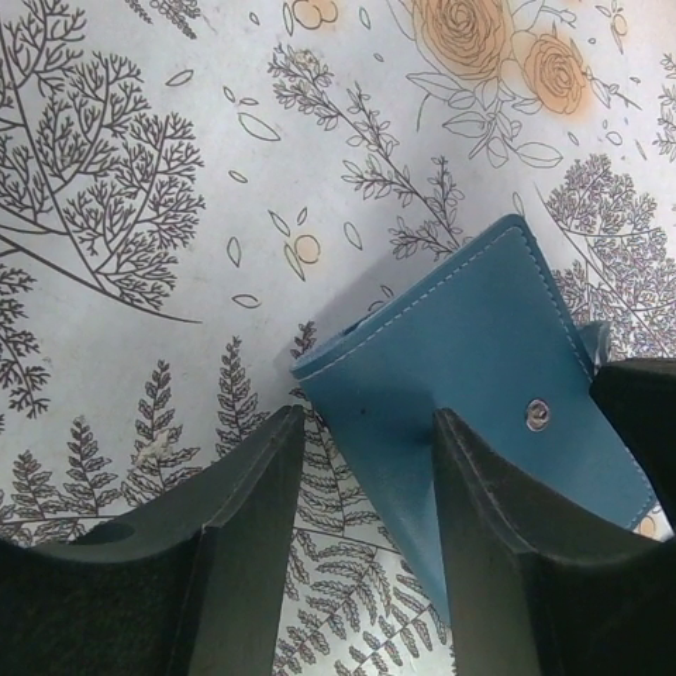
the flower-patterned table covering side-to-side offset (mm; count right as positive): -56
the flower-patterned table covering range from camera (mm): 133
